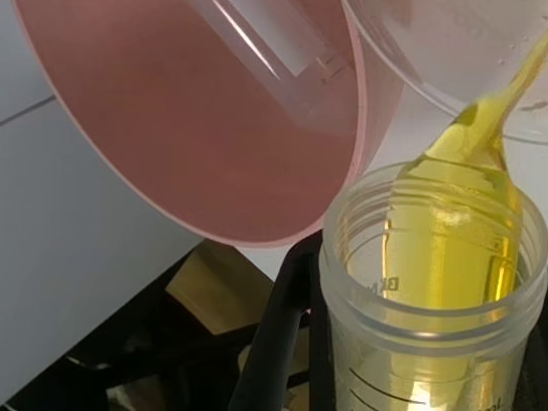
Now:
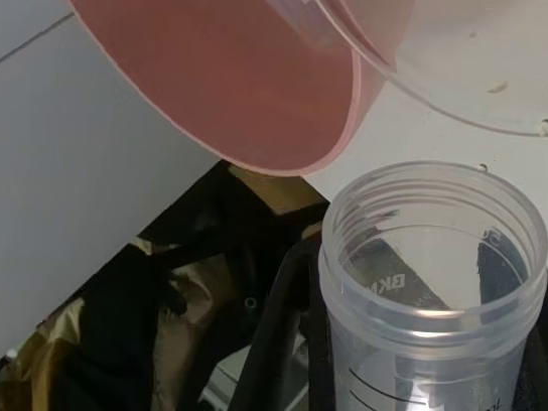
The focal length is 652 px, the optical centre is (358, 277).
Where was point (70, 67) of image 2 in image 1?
[21, 164]
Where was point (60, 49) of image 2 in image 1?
[14, 144]
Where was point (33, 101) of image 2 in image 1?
out of view
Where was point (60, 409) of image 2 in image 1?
out of view
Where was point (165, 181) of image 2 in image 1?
[104, 293]
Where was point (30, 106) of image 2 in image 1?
out of view
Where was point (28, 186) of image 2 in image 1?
out of view
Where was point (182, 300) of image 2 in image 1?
out of view
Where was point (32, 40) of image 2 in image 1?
out of view
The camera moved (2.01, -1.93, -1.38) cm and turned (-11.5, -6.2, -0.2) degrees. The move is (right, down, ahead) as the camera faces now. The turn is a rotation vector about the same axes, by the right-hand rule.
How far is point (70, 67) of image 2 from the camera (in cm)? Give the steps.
Same point in image 1: (21, 164)
Lens distortion: small
Corrected for the turn = (21, 164) rotated by (11.5, 6.2, 0.2) degrees = (91, 31)
Shift in y = 31 − 67 = -36 px
Pixels from centre = 31 − 277 = -246 px
Depth = (focal length × move down − pixels from centre × move ahead) / shift = (652 × (-1.93) − (-246) × (-1.38)) / (-36) = (-1258.36 − 339.48) / (-36) = -1597.84 / (-36) = 44.4 cm
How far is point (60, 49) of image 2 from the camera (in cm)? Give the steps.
Same point in image 1: (14, 144)
Lens distortion: small
Corrected for the turn = (14, 144) rotated by (11.5, 6.2, 0.2) degrees = (82, 9)
Shift in y = 9 − 49 = -40 px
Pixels from centre = 9 − 277 = -268 px
Depth = (focal length × move down − pixels from centre × move ahead) / shift = (652 × (-1.93) − (-268) × (-1.38)) / (-40) = (-1258.36 − 369.84) / (-40) = -1628.2 / (-40) = 40.7 cm
